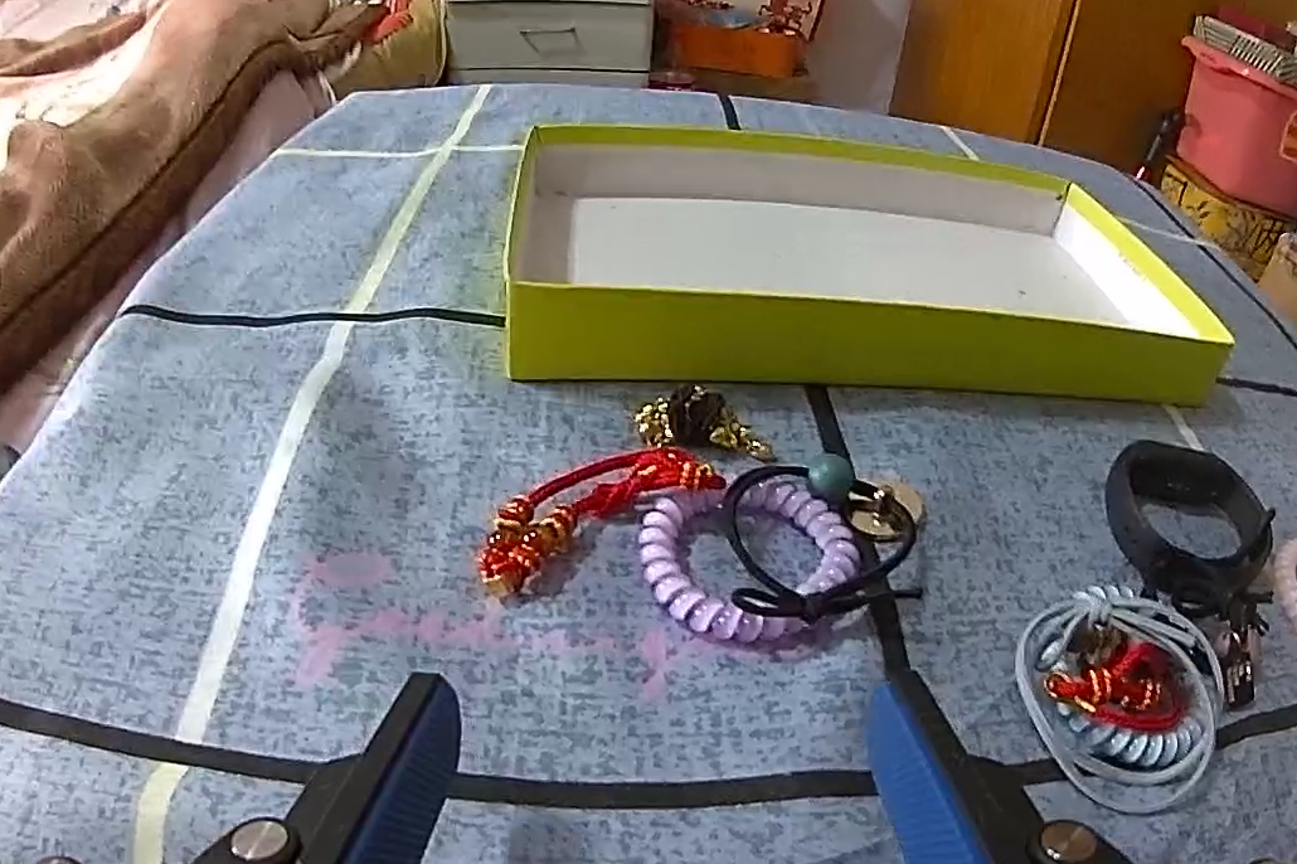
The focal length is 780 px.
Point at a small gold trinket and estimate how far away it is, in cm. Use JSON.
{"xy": [698, 420], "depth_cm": 21.2}
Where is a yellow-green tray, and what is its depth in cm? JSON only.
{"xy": [861, 345], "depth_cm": 23.2}
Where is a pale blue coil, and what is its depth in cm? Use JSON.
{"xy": [1156, 751], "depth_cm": 14.7}
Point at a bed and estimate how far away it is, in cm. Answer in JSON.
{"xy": [292, 499], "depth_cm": 18.8}
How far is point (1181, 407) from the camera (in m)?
0.263
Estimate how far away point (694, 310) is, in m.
0.218
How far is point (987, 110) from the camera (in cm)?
117.2
